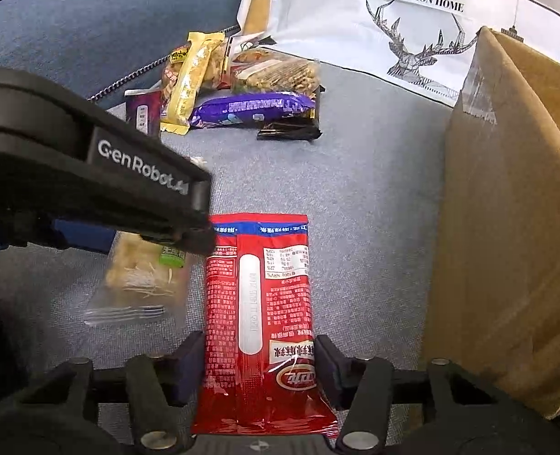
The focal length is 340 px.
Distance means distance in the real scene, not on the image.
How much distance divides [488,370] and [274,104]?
0.25m

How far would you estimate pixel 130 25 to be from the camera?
281 mm

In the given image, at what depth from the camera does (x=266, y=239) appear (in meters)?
0.17

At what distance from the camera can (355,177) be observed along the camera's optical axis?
10.34 inches

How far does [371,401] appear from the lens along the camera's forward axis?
6.8 cm

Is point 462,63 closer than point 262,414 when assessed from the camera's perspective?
No

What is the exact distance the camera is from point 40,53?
0.650 ft

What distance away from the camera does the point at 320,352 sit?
115 millimetres

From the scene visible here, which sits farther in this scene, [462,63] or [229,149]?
[462,63]

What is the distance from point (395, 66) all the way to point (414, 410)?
0.48 m

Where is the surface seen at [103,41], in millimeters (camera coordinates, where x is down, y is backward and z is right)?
(-181, -258, -161)

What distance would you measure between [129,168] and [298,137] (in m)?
0.22

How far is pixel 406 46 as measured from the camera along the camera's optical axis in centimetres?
47.2

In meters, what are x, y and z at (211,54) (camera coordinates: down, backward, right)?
(-0.172, -0.303, -0.065)

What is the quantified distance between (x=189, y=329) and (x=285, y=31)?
1.736ft

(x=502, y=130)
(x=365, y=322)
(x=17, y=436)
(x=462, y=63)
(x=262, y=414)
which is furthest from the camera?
(x=462, y=63)

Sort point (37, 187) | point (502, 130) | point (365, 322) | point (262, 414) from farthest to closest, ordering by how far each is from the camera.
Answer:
point (365, 322)
point (502, 130)
point (262, 414)
point (37, 187)

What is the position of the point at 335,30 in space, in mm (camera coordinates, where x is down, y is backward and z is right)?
(-327, -494, 94)

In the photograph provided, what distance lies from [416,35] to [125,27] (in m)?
0.43

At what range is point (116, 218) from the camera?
9.7 cm

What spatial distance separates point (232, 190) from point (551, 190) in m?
0.20

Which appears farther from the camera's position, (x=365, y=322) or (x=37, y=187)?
(x=365, y=322)

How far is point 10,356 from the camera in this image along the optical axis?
13.8cm
